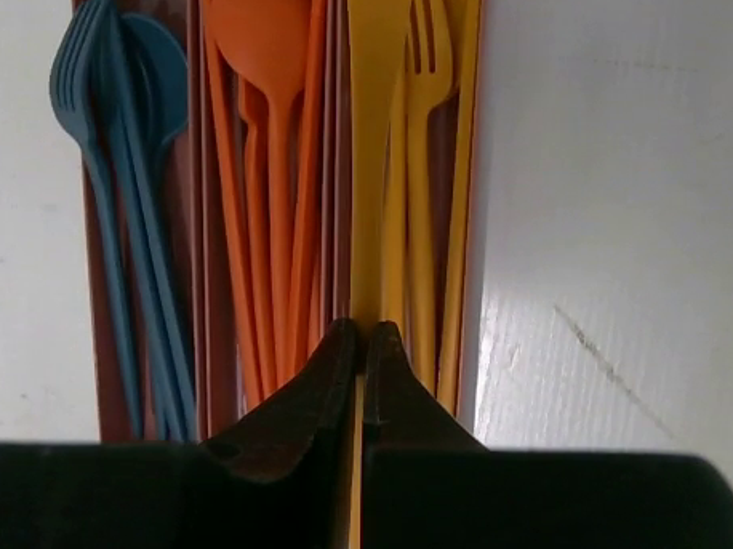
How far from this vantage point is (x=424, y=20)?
192 mm

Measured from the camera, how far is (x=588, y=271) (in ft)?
0.695

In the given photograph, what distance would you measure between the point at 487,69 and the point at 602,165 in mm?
49

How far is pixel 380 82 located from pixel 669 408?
16.1cm

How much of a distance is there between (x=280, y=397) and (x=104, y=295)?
0.178 m

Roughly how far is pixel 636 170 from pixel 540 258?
0.043m

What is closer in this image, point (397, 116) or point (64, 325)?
point (397, 116)

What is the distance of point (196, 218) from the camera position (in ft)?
0.736

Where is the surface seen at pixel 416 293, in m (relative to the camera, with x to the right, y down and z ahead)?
(0.017, 0.007, 0.217)

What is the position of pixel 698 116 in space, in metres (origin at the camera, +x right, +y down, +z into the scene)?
(0.104, -0.050, 0.191)

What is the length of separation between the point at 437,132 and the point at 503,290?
0.060 meters

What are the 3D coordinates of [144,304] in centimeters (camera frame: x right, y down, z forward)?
(-8.5, 1.2, 24.4)

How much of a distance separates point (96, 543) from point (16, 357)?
298 millimetres

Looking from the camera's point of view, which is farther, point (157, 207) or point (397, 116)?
point (157, 207)

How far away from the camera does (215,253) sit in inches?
9.05

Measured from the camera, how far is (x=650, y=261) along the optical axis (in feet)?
0.674

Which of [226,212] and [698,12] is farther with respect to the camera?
[226,212]

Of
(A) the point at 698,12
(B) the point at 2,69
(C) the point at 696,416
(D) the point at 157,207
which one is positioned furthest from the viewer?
(B) the point at 2,69

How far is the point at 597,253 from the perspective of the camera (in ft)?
0.687

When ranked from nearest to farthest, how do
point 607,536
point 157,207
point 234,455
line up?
point 607,536 < point 234,455 < point 157,207

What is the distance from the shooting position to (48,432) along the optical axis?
11.66 inches

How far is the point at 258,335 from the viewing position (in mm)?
238

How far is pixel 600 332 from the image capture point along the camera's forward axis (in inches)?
8.49
